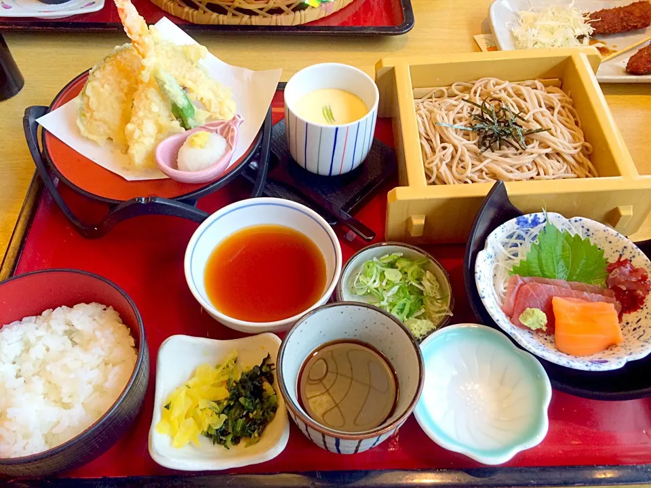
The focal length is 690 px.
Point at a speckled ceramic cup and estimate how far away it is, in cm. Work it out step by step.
Location: (350, 330)
Endpoints: (349, 301), (353, 453)
Size in the image = √((353 − 349)² + (453 − 301)²) = 152 px
Physical size ≈ 9.9 cm
Distance from the camera = focal length × physical size / size in the image = 690 × 9.9 / 152 = 44.9 cm
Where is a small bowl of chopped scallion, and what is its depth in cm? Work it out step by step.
Location: (399, 285)
Endpoints: (348, 262), (452, 307)
Size in the image = √((452 − 348)² + (307 − 262)²) = 113 px
Physical size ≈ 8.5 cm
Distance from the camera = focal length × physical size / size in the image = 690 × 8.5 / 113 = 51.9 cm
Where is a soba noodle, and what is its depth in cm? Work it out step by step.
Location: (502, 160)
Endpoints: (418, 128), (590, 146)
Size in the image = √((590 − 418)² + (146 − 128)²) = 173 px
Physical size ≈ 14.7 cm
Distance from the camera = focal length × physical size / size in the image = 690 × 14.7 / 173 = 58.6 cm
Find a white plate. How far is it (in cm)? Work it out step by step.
Location: (183, 369)
Endpoints: (206, 339), (220, 469)
Size in the image = √((220 − 206)² + (469 − 339)²) = 131 px
Physical size ≈ 8.7 cm
Distance from the camera = focal length × physical size / size in the image = 690 × 8.7 / 131 = 45.8 cm
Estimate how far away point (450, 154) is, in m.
0.580
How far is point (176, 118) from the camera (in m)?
0.557
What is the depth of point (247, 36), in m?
0.736
